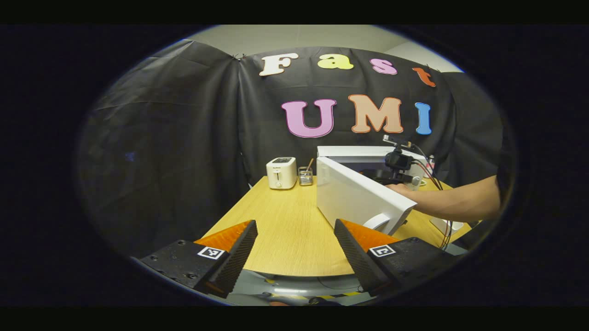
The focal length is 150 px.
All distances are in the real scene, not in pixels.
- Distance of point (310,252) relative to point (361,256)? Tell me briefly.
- Roughly 30.4 cm in a straight line.
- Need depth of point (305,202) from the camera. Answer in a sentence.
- I'd estimate 59.9 cm.
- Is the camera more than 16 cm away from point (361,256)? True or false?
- False.
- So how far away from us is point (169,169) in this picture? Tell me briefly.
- Maybe 48.0 cm.
